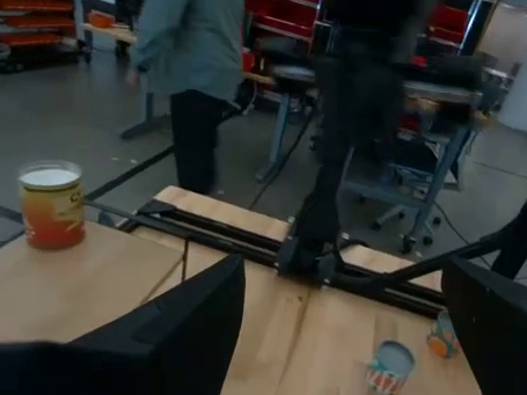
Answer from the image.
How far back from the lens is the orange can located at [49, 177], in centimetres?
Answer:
45.3 centimetres
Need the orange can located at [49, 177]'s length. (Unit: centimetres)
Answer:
11.1 centimetres
